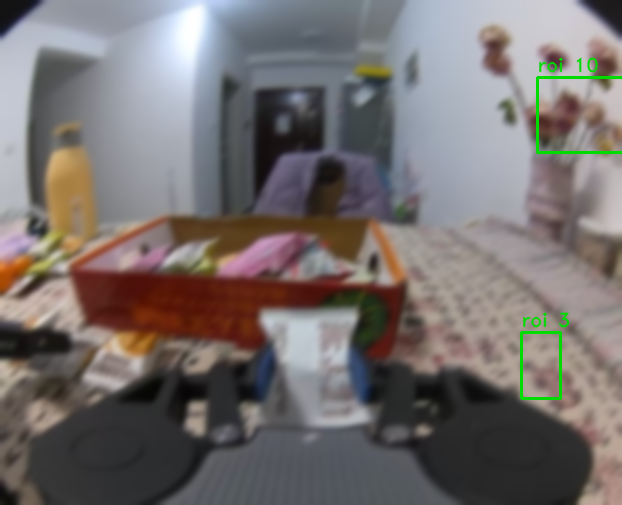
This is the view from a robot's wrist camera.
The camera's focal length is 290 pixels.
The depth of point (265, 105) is 4.1 meters.
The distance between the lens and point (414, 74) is 1.7 meters.
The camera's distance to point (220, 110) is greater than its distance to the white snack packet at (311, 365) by 2.8 meters.
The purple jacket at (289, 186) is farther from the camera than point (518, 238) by 0.6 meters.
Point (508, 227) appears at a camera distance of 0.6 meters.
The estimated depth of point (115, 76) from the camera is 2.0 meters.
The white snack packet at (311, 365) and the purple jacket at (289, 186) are 1.2 meters apart.
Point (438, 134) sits 1.5 meters from the camera.
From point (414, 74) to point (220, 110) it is 2.3 meters.
